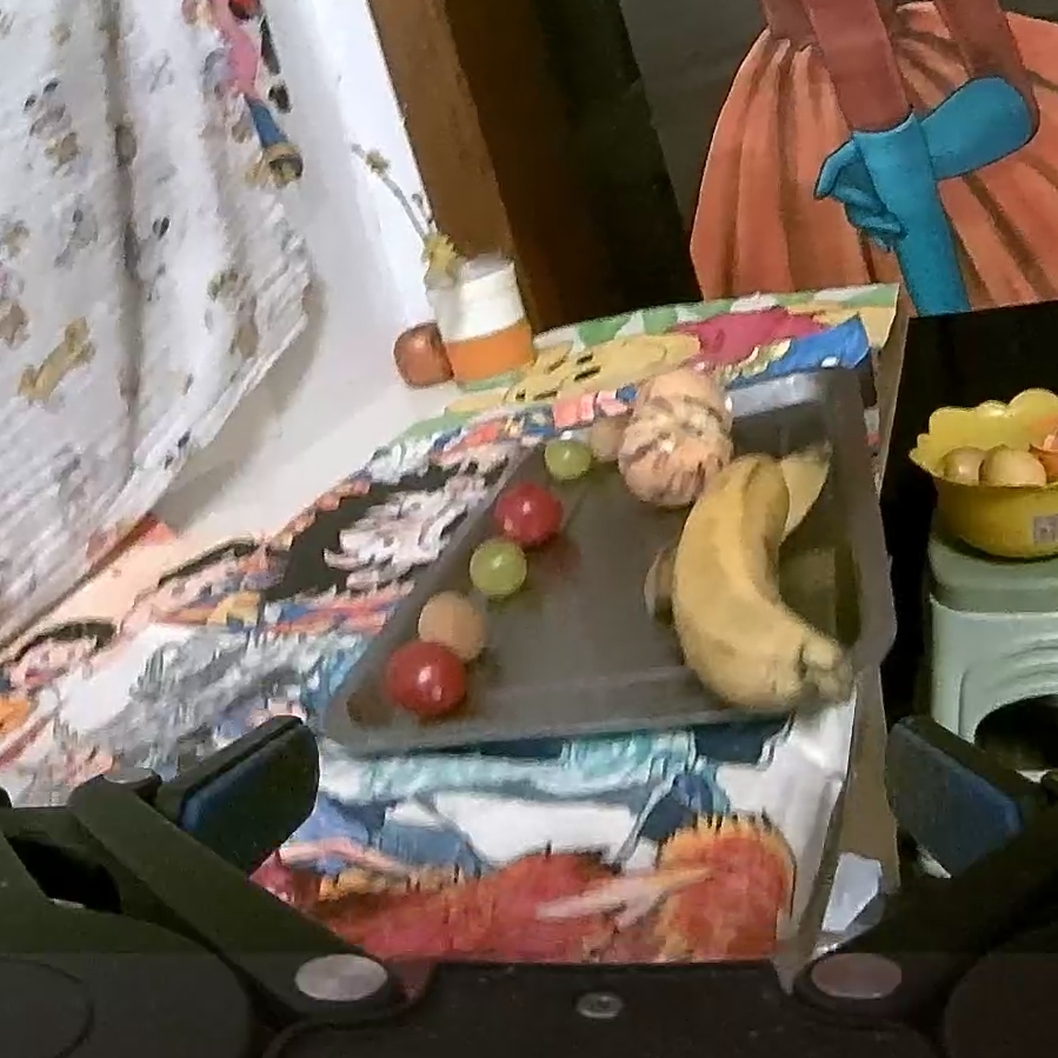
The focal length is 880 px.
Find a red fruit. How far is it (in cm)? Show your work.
Location: (424, 676)
Opposite edges: (409, 709), (443, 646)
Size in the image = sqrt((443 - 409)**2 + (709 - 646)**2) = 72 px
Physical size ~ 2.6 cm
Distance = focal length * physical size / size in the image = 880 * 2.6 / 72 = 31.8 cm
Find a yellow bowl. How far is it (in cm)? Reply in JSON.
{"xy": [1005, 521], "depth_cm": 71.9}
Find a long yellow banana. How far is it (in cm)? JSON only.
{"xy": [751, 649], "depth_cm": 22.1}
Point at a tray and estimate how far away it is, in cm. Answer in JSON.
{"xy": [574, 659], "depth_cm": 32.4}
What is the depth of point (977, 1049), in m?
0.04
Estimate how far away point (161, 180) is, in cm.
59.2
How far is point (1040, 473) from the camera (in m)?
0.71
